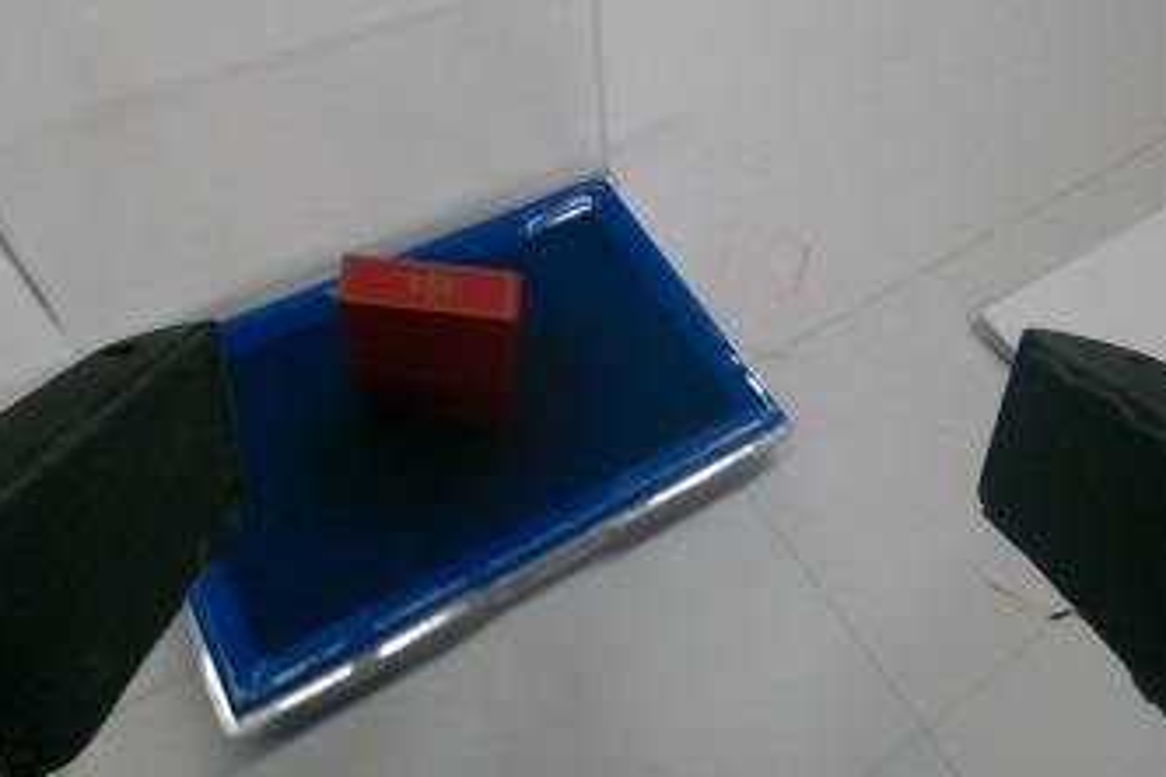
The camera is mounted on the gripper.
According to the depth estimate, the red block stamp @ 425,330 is 14.0 cm from the camera.
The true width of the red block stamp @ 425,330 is 3.2 cm.
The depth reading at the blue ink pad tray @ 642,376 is 18.0 cm.
